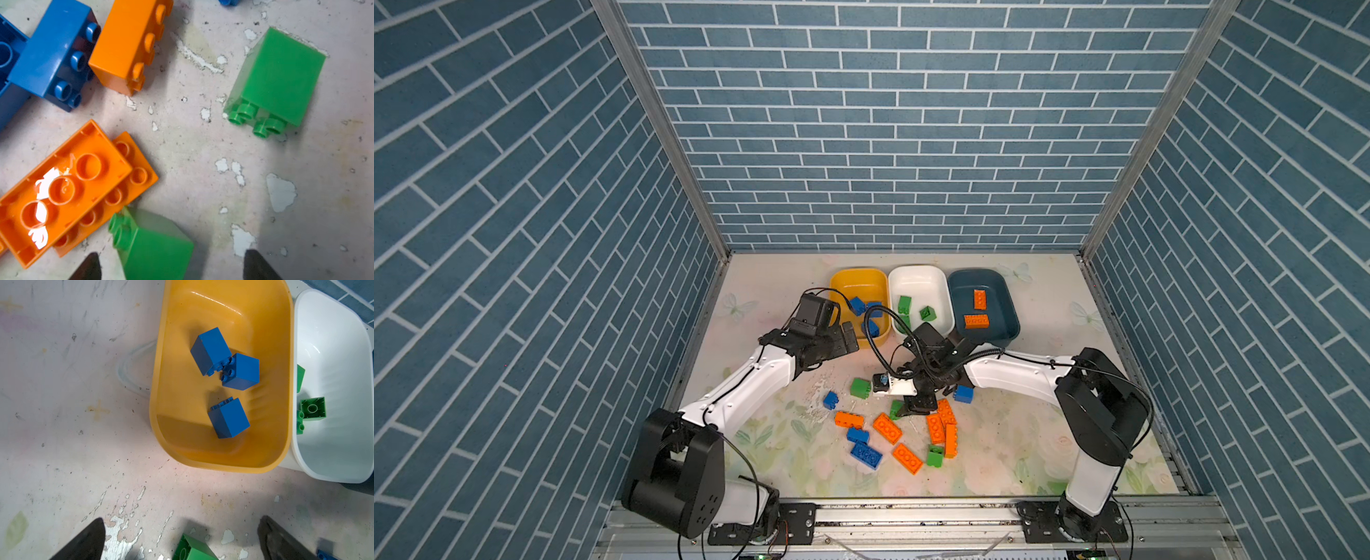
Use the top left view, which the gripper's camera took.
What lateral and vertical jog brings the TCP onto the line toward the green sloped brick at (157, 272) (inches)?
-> 0.2 in to the left, then 0.3 in down
